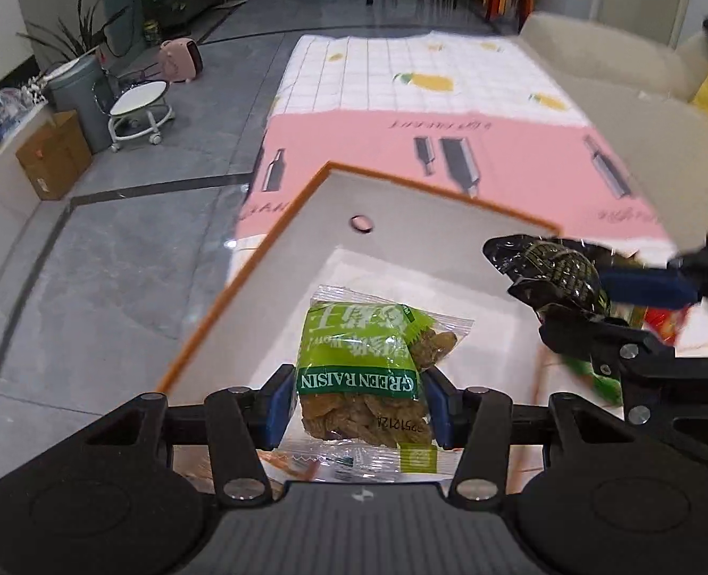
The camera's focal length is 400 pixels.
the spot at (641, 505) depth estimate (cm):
4.5
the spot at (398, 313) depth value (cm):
13.0
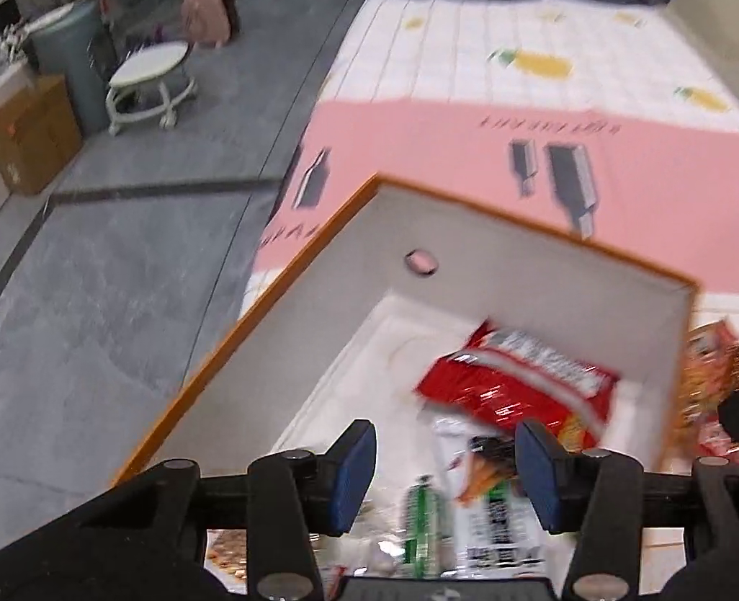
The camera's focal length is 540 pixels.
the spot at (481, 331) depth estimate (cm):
37.1
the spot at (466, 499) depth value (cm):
28.6
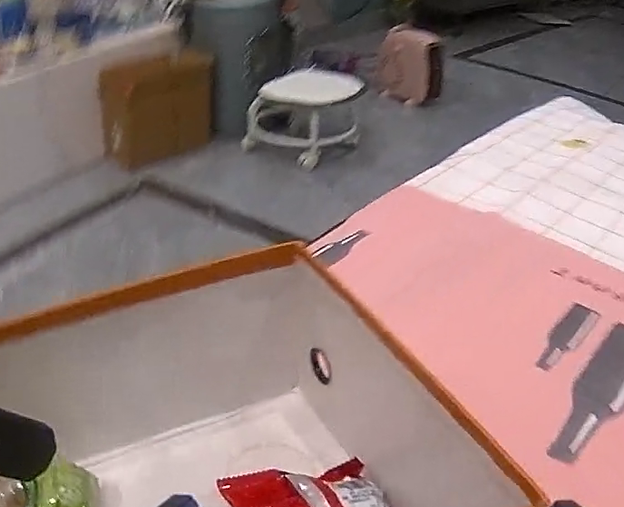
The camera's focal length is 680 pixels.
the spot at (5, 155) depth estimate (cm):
149.4
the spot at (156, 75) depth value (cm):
162.1
